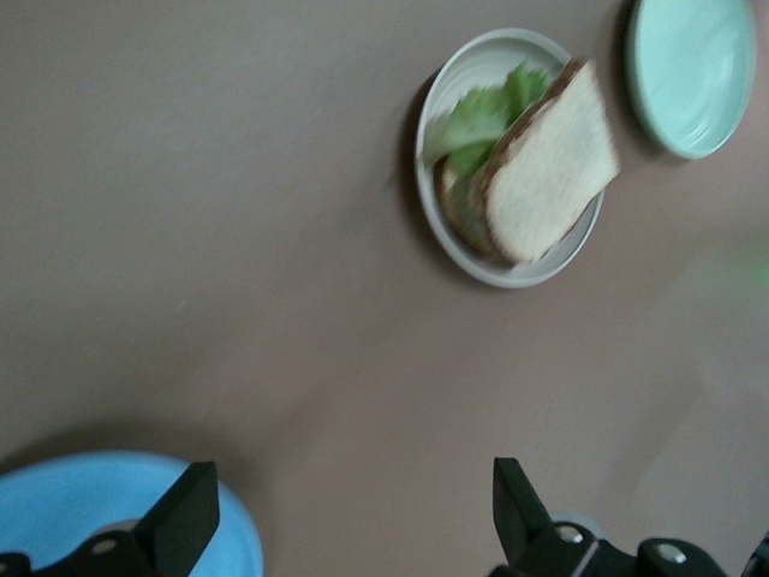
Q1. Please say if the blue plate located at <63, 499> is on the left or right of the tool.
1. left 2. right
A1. 1. left

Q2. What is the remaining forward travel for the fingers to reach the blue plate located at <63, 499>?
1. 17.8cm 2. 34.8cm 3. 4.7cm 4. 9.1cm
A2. 4. 9.1cm

